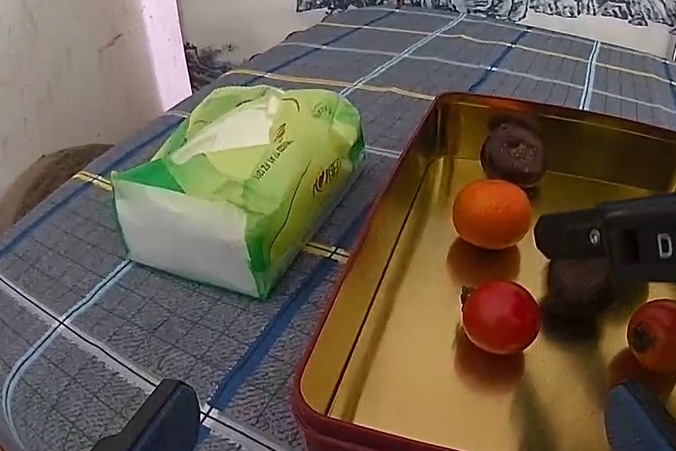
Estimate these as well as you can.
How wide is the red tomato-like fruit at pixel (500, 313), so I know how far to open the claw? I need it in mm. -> It measures about 31 millimeters.
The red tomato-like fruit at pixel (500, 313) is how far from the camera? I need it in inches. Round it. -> It's about 7 inches away.
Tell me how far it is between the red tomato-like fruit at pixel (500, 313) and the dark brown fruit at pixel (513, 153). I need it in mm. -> approx 131 millimeters
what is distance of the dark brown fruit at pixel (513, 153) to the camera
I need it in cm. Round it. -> I'd estimate 28 centimeters.
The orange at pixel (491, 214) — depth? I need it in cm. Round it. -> It's about 23 centimeters away.
